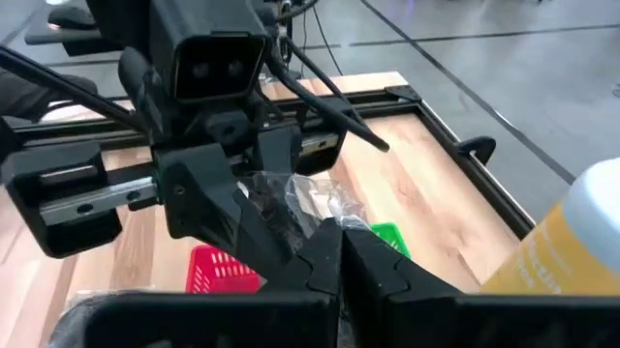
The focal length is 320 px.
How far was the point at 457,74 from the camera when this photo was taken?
2.640 metres

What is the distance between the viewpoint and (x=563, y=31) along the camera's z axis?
349.8 cm

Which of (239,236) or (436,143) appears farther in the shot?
(436,143)

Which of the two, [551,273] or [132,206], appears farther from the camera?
[551,273]

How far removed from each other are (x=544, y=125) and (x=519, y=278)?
7.953ft

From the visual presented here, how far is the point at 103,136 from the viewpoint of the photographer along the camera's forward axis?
53.5 centimetres

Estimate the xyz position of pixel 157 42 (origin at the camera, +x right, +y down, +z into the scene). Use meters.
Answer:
(-0.074, -0.065, 0.151)

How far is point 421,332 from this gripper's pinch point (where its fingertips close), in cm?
6.4

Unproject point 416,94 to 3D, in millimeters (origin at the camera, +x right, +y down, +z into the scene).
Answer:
(224, -172, 663)

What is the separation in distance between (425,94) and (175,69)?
98.24 inches

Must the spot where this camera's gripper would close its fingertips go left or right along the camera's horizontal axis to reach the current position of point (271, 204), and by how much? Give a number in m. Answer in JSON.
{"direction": "left", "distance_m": 0.027}

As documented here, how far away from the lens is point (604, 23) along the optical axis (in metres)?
3.671

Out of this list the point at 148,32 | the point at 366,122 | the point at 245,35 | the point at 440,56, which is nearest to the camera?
the point at 245,35

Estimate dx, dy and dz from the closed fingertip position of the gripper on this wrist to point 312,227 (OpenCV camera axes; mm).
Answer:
(-10, 0, 5)

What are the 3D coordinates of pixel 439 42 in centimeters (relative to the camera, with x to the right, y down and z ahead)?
(129.6, -134.0, 313.4)

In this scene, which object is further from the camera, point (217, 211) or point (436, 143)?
point (436, 143)

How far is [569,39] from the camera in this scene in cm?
332.9

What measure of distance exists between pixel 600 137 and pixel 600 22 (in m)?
2.681

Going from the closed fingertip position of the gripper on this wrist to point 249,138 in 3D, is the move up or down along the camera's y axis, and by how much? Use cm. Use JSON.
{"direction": "up", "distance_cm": 4.0}

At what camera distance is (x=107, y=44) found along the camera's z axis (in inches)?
29.43

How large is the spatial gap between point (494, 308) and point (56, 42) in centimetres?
95.8

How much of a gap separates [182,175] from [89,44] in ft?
2.644

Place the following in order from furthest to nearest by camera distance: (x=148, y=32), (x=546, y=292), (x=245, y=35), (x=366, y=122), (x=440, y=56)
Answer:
(x=440, y=56), (x=366, y=122), (x=546, y=292), (x=148, y=32), (x=245, y=35)

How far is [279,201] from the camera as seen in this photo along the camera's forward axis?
0.132 metres

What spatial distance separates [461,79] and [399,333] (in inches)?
115.58

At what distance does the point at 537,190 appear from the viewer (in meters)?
1.712

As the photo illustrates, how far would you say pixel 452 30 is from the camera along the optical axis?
11.003 feet
